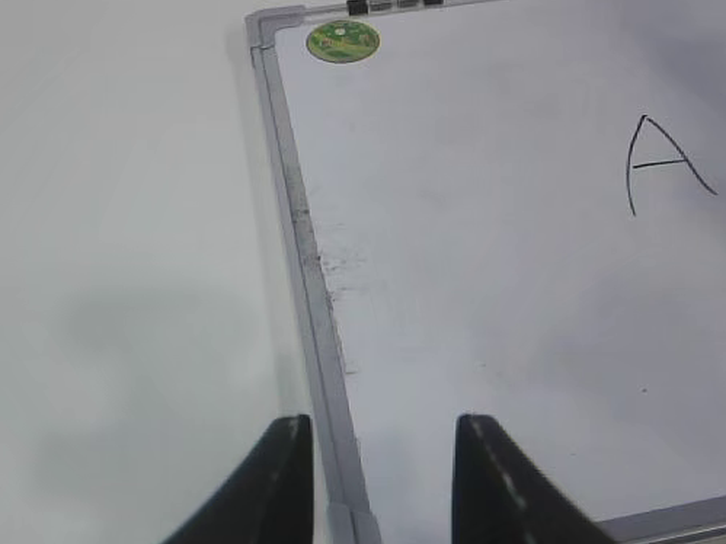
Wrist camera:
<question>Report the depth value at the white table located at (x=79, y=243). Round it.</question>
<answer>Close to 42 centimetres.</answer>
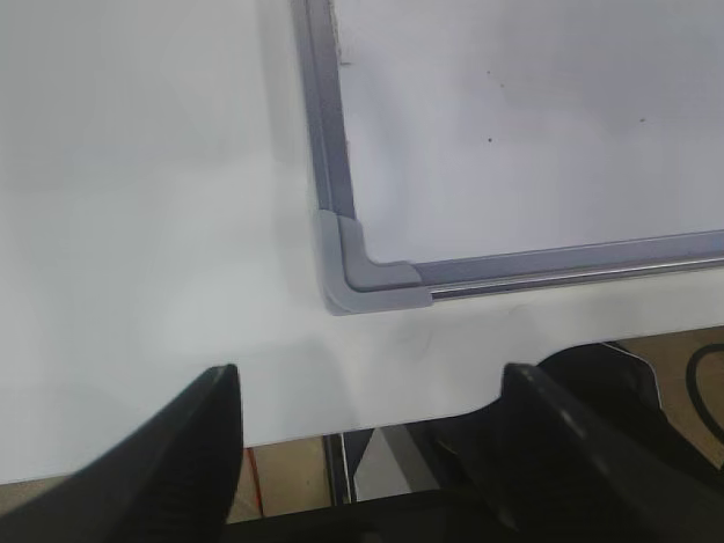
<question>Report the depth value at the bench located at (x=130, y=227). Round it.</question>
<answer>Close to 25 centimetres.</answer>
